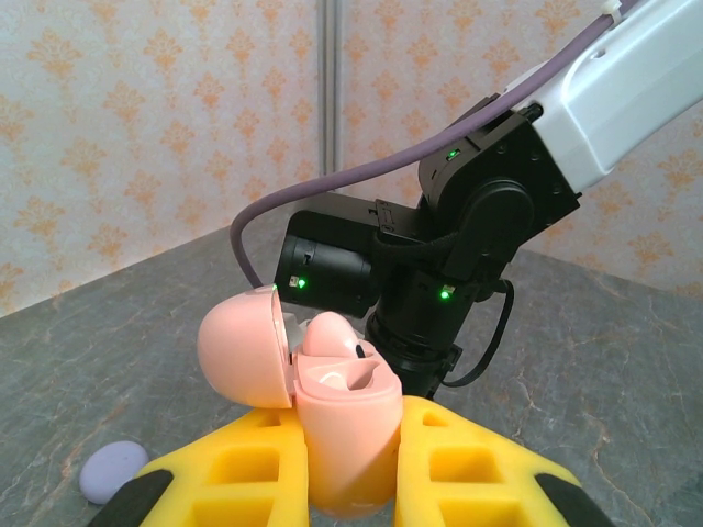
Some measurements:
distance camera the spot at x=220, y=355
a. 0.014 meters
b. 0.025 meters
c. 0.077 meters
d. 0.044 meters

c.

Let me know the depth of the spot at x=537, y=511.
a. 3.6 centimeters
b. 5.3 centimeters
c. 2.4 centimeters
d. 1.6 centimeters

b.

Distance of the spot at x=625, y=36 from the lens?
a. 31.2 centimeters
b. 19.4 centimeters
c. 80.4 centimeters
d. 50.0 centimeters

b.

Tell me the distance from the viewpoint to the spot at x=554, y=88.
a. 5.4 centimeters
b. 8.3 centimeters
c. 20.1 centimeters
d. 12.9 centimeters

c.

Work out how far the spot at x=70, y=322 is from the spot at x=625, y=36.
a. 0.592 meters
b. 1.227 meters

a.

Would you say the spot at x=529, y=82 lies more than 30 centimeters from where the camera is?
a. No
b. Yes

a.

